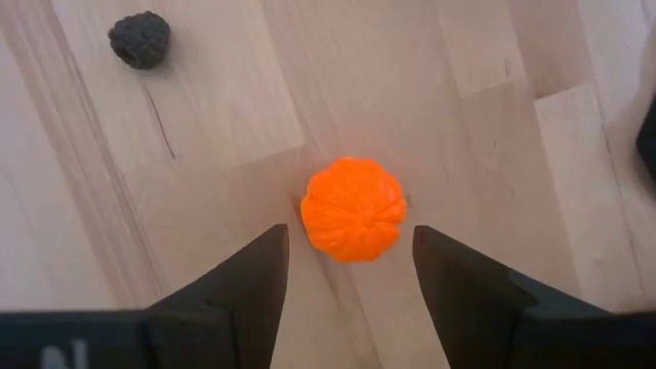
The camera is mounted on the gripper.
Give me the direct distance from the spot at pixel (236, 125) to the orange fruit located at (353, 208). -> 3.0 inches
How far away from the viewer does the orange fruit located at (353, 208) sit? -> 5.9 inches
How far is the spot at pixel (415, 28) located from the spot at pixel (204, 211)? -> 6.0 inches
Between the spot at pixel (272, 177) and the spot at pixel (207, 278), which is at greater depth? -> the spot at pixel (272, 177)
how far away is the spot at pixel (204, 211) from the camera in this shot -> 6.8 inches
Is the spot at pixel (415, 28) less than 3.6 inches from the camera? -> no
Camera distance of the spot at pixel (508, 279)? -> 2.8 inches
